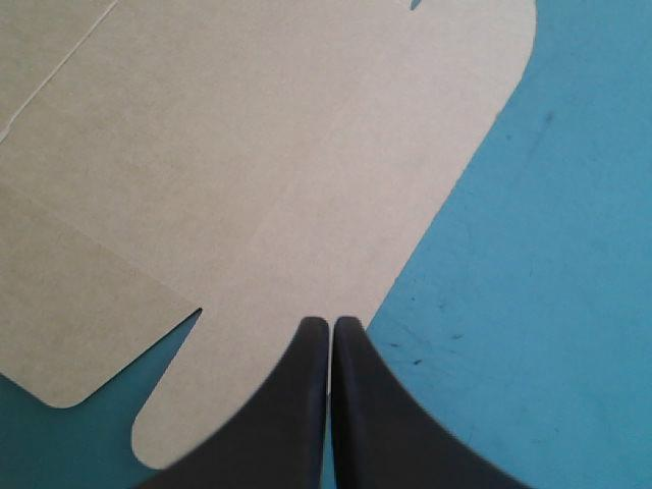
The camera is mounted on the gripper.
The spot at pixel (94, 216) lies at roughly 33.9 cm from the camera.
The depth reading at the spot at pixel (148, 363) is 32.5 cm.
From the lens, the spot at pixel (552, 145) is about 38.2 cm away.
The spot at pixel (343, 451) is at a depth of 8.7 cm.
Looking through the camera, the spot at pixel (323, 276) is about 34.5 cm away.
